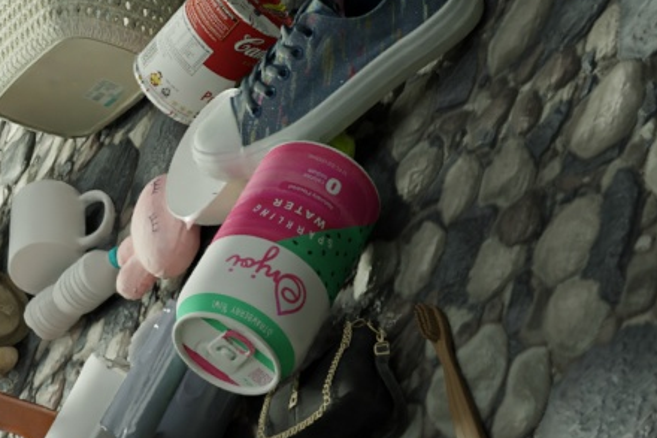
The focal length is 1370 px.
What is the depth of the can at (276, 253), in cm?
89.6
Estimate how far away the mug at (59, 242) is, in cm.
133.1
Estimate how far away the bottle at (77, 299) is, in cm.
125.6
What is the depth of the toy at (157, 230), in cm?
116.0
